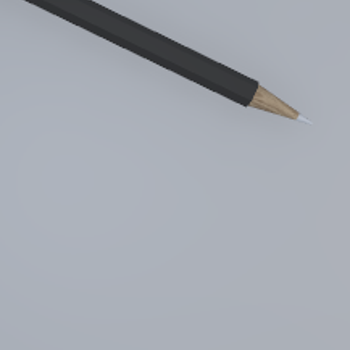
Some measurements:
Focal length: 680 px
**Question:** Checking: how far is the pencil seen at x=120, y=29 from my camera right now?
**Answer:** The distance from the camera to the pencil seen at x=120, y=29 is 24.7 centimetres.

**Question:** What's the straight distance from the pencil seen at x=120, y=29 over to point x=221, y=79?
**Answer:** Going straight from the pencil seen at x=120, y=29 to point x=221, y=79 covers 4.1 centimetres.

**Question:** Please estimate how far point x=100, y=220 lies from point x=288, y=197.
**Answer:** The vector from point x=100, y=220 to point x=288, y=197 has a length of 7.4 centimetres.

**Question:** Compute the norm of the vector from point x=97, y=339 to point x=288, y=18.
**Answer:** The 3D distance between point x=97, y=339 and point x=288, y=18 comes to 14.5 centimetres.

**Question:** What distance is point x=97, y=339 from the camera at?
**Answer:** From the lens, point x=97, y=339 is about 26.7 centimetres away.

